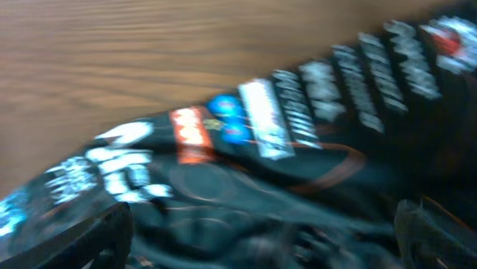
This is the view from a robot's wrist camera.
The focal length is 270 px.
**Question:** To get my fingers lined up with the black fabric at pixel (264,176), which way and how far do I move sideways, in inches?
**Answer:** Right by 0.1 inches

**Question:** 7.4 inches forward along the gripper axis — would that still leave it short of the black fabric at pixel (264,176)? Write 1 for yes and 0 for no.
**Answer:** 0

